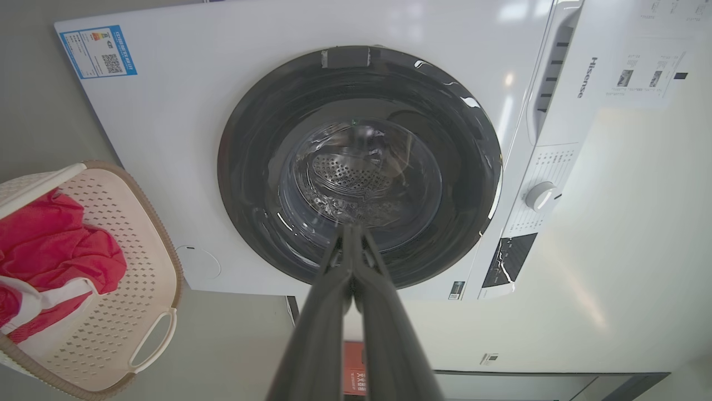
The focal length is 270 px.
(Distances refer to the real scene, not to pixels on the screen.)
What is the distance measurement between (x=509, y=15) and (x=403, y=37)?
130 millimetres

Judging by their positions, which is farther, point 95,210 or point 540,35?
point 95,210

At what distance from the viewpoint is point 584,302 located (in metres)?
1.010

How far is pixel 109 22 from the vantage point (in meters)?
0.359

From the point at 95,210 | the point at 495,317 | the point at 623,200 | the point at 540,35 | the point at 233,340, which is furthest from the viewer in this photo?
the point at 495,317

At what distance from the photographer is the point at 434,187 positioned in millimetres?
473

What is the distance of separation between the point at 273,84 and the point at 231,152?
0.134m

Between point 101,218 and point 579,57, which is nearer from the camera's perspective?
point 579,57

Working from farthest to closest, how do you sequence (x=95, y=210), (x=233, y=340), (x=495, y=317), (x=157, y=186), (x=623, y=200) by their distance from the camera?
1. (x=495, y=317)
2. (x=233, y=340)
3. (x=623, y=200)
4. (x=157, y=186)
5. (x=95, y=210)

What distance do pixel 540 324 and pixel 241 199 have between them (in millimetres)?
1306

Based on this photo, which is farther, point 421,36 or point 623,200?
point 623,200

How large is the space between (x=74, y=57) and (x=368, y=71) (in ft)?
1.490

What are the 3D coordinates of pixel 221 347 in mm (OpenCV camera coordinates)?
(-432, 496, 864)

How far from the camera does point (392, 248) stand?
555mm

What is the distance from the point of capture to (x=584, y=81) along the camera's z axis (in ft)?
1.175

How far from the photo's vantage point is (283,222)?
525 millimetres

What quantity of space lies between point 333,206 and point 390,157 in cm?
15.8

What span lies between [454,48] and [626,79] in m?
0.257

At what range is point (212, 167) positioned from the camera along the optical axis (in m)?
0.473

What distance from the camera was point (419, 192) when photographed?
49.5 centimetres

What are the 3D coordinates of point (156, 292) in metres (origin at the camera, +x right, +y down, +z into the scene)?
(-0.341, 0.170, 0.458)

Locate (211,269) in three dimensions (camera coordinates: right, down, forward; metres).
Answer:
(-0.340, 0.180, 0.640)

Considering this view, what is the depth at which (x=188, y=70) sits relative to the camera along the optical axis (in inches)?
15.17
